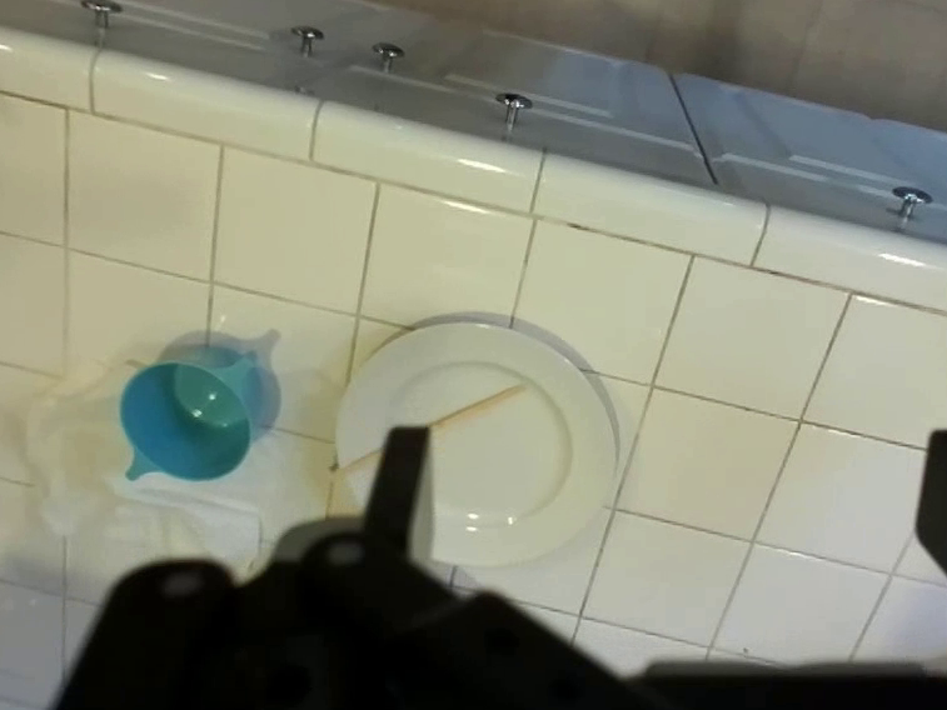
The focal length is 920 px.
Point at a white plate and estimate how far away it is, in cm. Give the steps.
Position in the image: (524, 455)
Edge pixels: (387, 344), (576, 533)
Size in pixels = √((576 − 387)² + (533 − 344)²) = 267 px
True size ≈ 20.7 cm
Distance from the camera = focal length × true size ÷ size in pixels = 920 × 20.7 ÷ 267 = 71.3 cm
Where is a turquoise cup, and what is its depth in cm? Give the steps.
Position in the image: (190, 396)
Edge pixels: (192, 346), (192, 480)
Size in pixels = 480 − 346 = 134 px
True size ≈ 10.1 cm
Distance from the camera = focal length × true size ÷ size in pixels = 920 × 10.1 ÷ 134 = 69.3 cm
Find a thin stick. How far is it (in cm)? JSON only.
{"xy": [508, 393], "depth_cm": 67.8}
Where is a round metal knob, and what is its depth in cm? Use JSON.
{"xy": [913, 196], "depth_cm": 72.9}
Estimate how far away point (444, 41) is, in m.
1.091
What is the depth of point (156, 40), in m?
0.692
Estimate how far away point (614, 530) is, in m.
0.730
